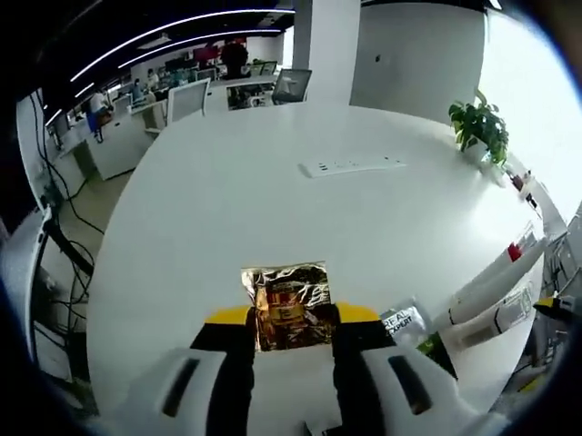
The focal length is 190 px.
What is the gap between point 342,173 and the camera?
0.380 metres

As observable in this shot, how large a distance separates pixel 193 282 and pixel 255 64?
362.7cm

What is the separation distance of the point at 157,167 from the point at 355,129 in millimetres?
622

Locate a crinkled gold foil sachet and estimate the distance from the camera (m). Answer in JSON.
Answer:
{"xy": [285, 295], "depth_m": 0.118}

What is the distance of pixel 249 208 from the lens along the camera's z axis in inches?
11.85

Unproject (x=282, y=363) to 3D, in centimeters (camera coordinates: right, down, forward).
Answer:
(-1.2, 14.7, 15.2)

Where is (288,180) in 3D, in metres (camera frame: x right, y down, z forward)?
(-0.011, -0.071, 0.356)

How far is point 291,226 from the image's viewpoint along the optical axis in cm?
27.8

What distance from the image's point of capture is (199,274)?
0.217 m

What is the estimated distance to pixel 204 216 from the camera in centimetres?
28.6

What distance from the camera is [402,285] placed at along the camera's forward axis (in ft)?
0.697

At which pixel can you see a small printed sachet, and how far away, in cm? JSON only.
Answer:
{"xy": [403, 322], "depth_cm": 17.5}

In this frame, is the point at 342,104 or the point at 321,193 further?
the point at 342,104

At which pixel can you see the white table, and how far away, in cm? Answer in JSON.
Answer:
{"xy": [273, 200], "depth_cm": 31.6}

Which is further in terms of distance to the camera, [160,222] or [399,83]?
[399,83]

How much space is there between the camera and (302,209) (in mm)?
303

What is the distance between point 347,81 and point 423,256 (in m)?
2.898

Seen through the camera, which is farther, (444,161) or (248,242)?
(444,161)

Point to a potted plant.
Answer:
(479, 127)

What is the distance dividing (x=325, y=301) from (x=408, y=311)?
6.07 inches

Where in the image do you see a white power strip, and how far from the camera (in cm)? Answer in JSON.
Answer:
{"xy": [353, 166], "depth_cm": 40.3}

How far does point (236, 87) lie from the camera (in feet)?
5.815
